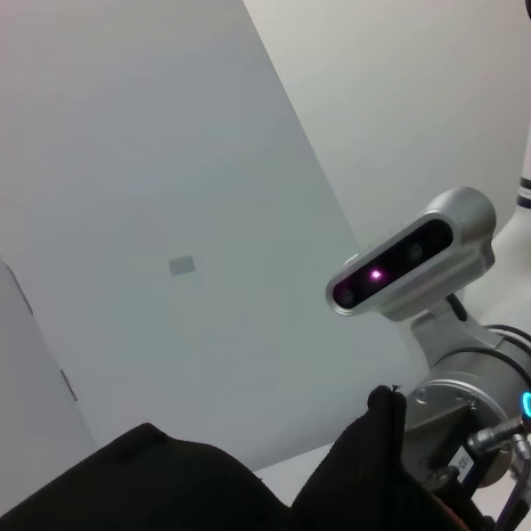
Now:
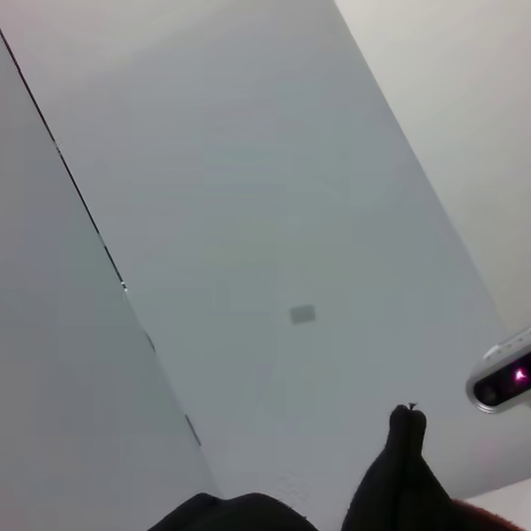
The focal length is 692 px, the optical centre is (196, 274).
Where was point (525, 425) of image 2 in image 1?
[389, 370]
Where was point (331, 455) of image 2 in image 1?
[208, 404]
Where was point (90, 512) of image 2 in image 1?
out of view
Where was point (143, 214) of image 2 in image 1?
[12, 160]
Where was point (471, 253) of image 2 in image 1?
[343, 205]
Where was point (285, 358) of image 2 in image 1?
[164, 310]
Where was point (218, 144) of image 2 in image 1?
[93, 86]
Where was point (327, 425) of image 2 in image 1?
[205, 376]
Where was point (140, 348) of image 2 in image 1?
[12, 302]
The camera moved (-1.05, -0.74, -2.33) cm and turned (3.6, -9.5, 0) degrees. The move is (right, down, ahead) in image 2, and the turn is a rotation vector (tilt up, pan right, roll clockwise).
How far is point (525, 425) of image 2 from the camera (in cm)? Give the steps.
In image 1: (389, 370)
Lens distortion: small
Without the rotation = (389, 370) rotated by (-3.6, 9.5, 0) degrees = (523, 423)
Parallax in x = 523 - 525 = -2 px, too small to triangulate
Depth ≈ 83.8 cm
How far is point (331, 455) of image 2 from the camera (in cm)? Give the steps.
In image 1: (208, 404)
Lens distortion: small
Without the rotation = (208, 404) rotated by (-3.6, 9.5, 0) degrees = (325, 452)
Parallax in x = 325 - 331 = -6 px, too small to triangulate
Depth ≈ 90.6 cm
